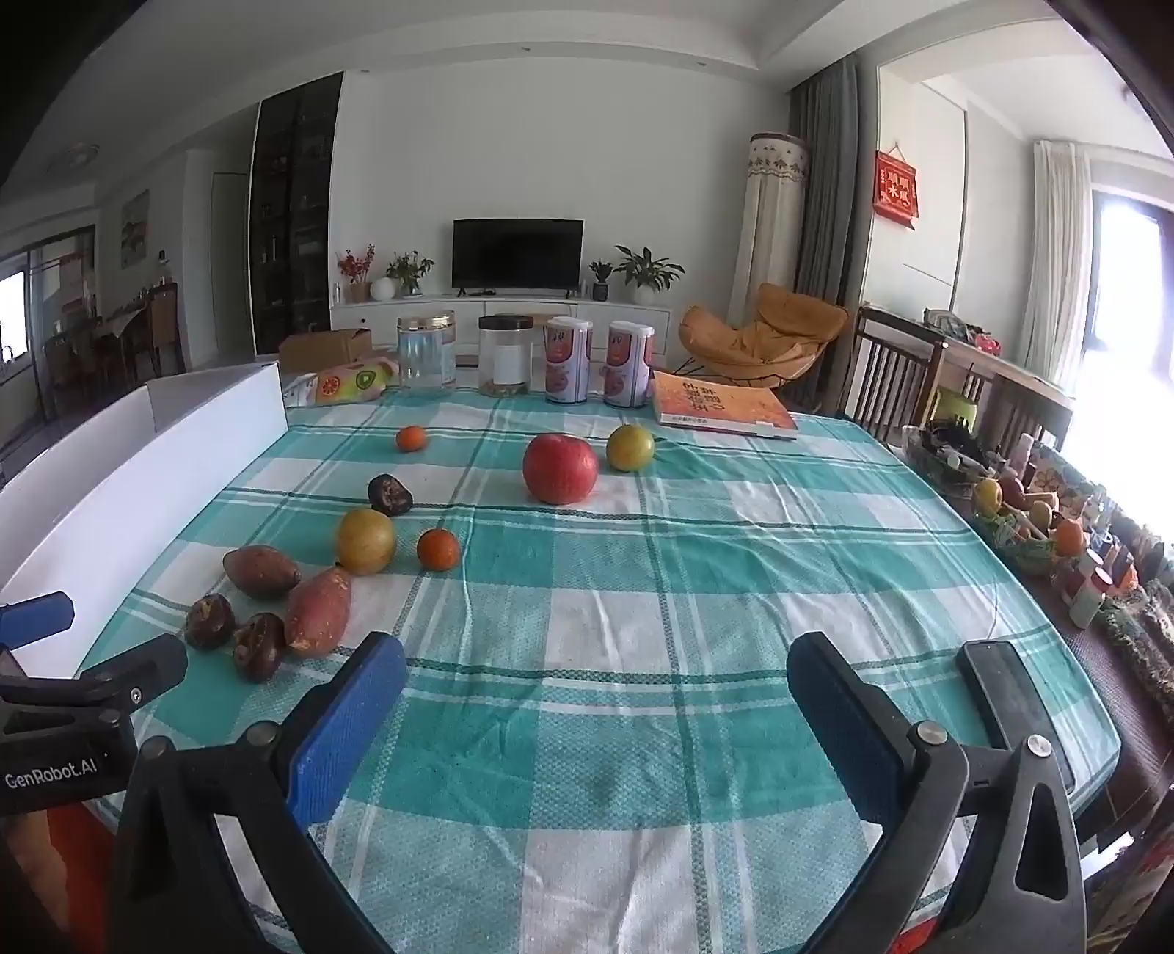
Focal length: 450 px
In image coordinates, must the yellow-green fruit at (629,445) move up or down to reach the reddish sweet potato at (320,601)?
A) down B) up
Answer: A
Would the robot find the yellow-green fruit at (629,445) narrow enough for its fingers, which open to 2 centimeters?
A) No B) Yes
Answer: A
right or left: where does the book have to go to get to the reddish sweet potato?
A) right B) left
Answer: B
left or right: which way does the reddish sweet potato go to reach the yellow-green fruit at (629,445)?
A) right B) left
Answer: A
